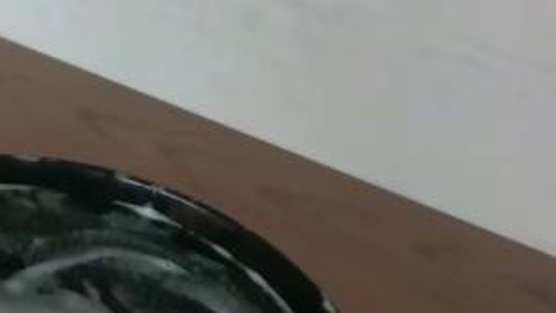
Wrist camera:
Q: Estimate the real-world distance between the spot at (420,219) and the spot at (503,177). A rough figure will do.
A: 8 cm
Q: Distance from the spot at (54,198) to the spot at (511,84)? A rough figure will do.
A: 41 cm
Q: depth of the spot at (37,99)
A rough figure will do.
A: 57 cm
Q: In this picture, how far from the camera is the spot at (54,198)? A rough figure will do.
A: 42 cm
